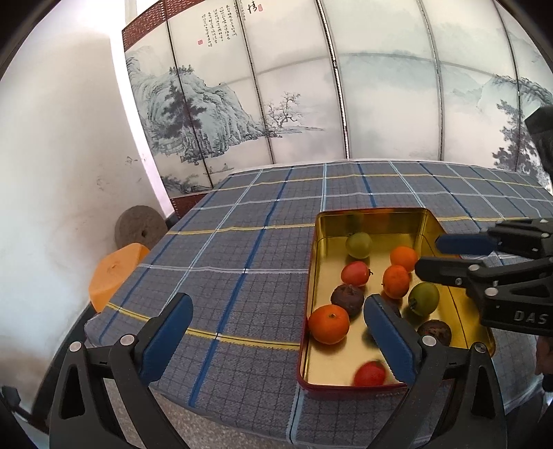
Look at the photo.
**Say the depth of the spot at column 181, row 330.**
91 mm

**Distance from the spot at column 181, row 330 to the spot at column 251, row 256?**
237 mm

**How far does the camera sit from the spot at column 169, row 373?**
179 mm

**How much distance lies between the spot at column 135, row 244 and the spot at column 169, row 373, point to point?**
790 mm

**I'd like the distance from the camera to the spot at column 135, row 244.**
780 mm

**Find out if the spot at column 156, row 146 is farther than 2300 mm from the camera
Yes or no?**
no

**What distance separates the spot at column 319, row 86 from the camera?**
794 mm

